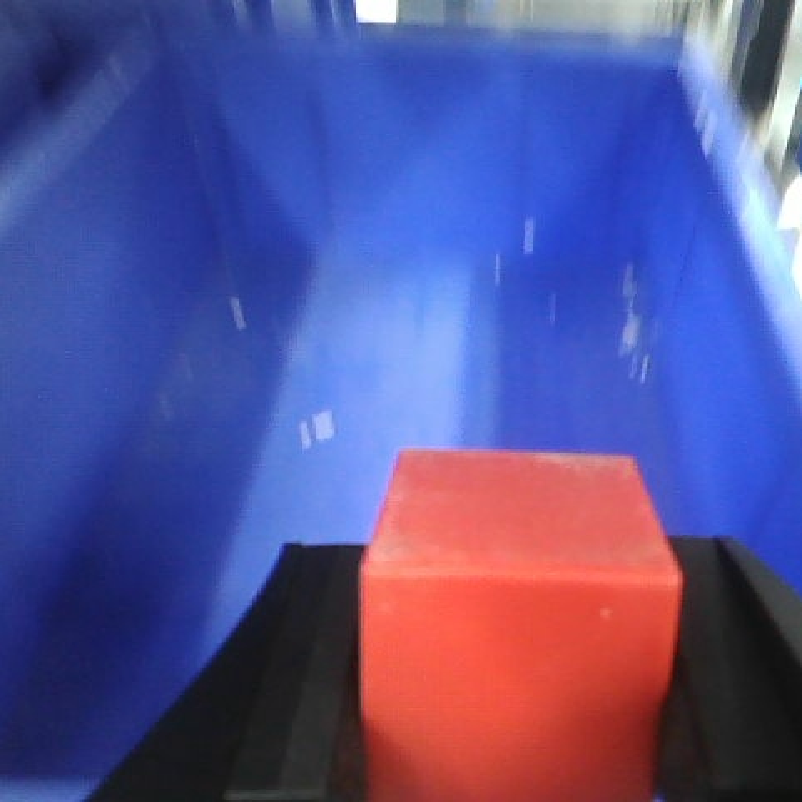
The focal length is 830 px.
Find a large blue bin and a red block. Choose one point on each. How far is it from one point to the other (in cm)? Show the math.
Large blue bin: pixel (278, 263), depth ≈ 62.0 cm
Red block: pixel (523, 583), depth ≈ 8.7 cm
Offset across the image ≈ 20.2 cm
Depth offset = 62.0 - 8.7 = 53.3 cm
Distance = sqrt(offset across the image^2 + depth offset^2) = sqrt(20.2^2 + 53.3^2) = 57.0 cm
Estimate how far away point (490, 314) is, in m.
0.585
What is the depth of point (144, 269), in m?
0.497
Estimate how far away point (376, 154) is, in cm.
57.5
